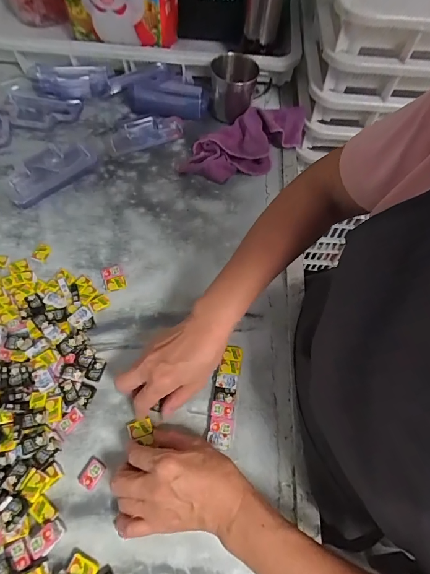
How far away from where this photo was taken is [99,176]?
574 mm

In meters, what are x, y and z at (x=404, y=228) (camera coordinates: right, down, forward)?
(0.144, -0.044, 0.261)

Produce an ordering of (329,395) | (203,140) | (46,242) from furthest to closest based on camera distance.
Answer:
(203,140) > (46,242) > (329,395)

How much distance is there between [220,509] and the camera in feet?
1.053

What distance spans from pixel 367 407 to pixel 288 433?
0.613ft

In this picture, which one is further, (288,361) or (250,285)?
(288,361)

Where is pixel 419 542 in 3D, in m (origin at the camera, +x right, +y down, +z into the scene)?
(0.131, 0.162, 0.226)

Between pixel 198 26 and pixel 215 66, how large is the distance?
16.1 cm

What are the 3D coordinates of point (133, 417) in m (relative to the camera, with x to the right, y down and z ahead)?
(-0.096, 0.153, 0.416)

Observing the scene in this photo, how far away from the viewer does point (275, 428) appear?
16.37 inches

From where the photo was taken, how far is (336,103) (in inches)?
21.69

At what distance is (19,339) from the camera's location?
1.383 feet

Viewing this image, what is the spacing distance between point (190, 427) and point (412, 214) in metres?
0.321

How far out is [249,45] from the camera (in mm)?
597

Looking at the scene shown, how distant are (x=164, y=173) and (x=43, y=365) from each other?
1.143 ft

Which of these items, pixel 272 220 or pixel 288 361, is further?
pixel 288 361

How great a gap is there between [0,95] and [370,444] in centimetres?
80.9

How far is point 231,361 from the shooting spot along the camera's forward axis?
0.436m

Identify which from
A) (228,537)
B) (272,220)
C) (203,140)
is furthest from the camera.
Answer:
(203,140)

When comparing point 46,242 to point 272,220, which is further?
point 46,242

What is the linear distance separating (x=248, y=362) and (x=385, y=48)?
48.5 centimetres

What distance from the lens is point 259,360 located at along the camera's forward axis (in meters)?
0.447

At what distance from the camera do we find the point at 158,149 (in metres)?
0.596
